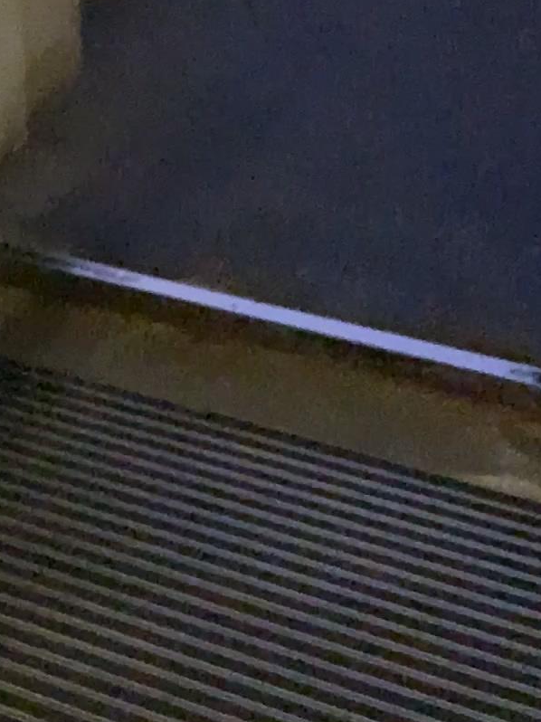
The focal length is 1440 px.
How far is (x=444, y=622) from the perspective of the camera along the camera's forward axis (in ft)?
6.71

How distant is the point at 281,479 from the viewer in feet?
7.45

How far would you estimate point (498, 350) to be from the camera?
2466mm

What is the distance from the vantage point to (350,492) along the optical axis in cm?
225

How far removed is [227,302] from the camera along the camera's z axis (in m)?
2.57

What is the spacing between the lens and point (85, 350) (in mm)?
2505

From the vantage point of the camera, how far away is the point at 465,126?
3.23m

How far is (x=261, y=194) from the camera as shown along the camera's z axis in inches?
115
